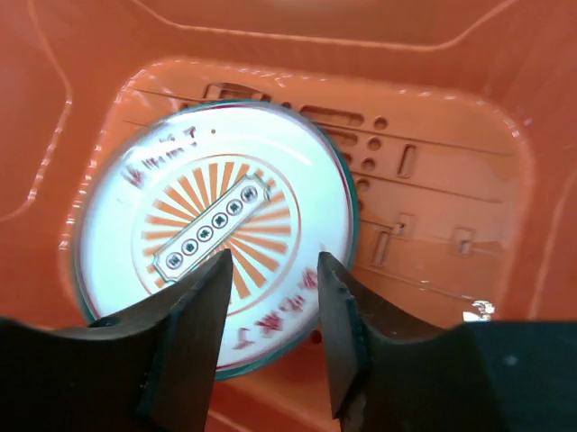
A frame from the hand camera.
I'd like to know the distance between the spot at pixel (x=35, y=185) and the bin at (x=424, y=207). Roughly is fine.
30 cm

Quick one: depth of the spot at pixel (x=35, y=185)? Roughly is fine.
29 cm

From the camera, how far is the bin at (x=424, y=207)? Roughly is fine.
23 cm

